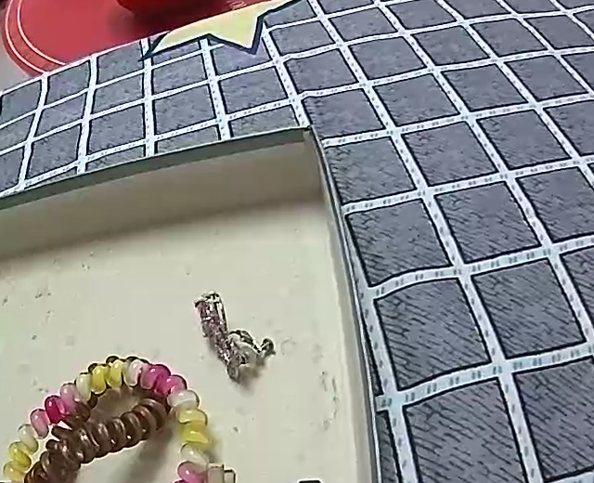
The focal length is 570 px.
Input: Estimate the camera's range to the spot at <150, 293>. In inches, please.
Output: 8.7 in
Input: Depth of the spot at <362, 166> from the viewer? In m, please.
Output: 0.252 m
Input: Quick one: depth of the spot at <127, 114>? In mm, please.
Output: 315 mm
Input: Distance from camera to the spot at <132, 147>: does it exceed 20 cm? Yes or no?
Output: Yes
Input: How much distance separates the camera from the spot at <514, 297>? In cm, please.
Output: 19.7 cm
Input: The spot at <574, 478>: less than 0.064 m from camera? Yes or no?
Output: No
